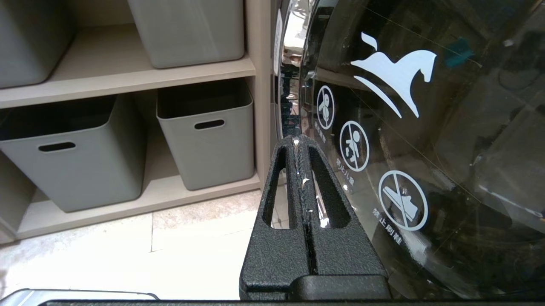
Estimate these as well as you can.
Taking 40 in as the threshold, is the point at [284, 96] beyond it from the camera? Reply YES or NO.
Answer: NO
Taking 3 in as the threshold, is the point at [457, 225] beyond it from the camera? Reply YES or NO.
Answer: YES
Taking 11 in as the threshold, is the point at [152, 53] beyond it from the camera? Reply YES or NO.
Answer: YES
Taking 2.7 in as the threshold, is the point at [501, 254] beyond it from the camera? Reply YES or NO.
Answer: YES
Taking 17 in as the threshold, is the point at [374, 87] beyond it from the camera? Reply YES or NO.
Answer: NO
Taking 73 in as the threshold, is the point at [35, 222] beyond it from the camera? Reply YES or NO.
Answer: NO
